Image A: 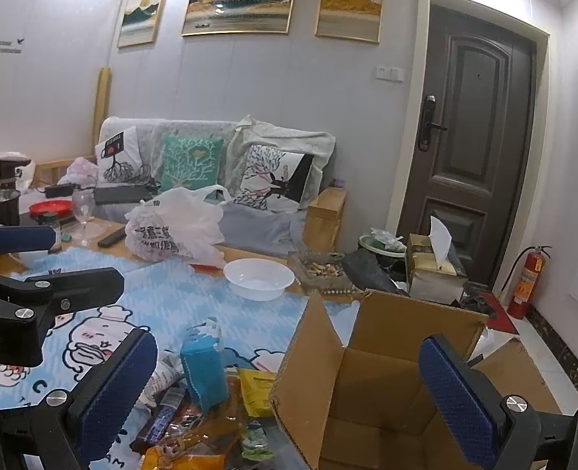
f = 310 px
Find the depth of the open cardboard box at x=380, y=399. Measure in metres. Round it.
About 0.3 metres.
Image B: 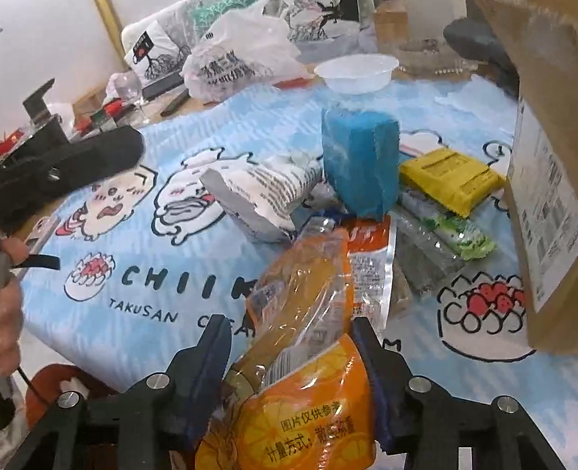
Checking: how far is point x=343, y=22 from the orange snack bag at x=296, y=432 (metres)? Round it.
About 1.6 metres apart.
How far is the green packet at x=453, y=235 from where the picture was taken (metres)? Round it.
I'd say 0.2 metres.
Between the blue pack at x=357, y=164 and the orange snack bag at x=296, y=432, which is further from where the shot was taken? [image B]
It's the blue pack.
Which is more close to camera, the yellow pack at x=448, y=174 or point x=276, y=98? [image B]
The yellow pack at x=448, y=174 is closer.
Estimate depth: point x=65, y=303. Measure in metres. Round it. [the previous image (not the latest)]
0.1 metres.
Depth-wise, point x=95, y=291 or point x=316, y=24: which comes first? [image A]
Looks like point x=95, y=291.
